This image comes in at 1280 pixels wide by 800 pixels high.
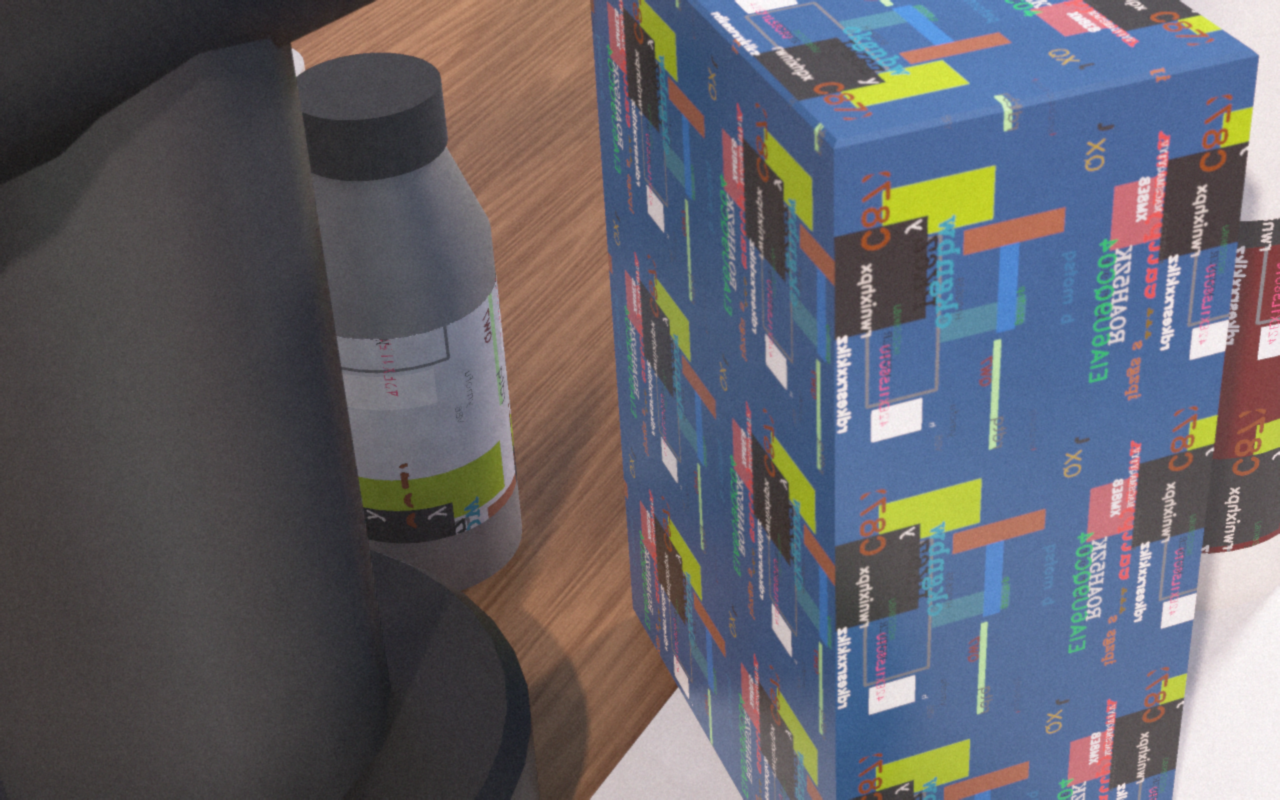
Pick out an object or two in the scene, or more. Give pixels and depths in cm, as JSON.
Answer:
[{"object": "bottle", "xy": [413, 317], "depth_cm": 42.3}]

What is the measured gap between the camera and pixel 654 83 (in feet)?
1.155

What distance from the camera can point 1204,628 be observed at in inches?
17.29

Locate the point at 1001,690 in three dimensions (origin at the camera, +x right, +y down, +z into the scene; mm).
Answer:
(59, 47, 350)

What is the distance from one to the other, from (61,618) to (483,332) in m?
0.136

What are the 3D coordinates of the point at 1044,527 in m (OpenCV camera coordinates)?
(0.063, 0.020, 0.334)

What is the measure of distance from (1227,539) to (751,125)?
0.567 feet

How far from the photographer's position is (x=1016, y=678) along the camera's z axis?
35.0cm

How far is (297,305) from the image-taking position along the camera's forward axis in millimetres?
318

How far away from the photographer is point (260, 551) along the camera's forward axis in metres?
0.327

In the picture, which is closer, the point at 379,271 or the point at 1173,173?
the point at 1173,173

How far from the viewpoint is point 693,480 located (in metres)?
0.386

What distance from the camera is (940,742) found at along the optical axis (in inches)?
13.83

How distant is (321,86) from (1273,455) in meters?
0.201

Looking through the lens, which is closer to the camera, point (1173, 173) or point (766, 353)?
point (1173, 173)

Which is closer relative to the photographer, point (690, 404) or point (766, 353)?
point (766, 353)

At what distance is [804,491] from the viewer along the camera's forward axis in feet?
1.077

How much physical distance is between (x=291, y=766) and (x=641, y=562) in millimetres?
107
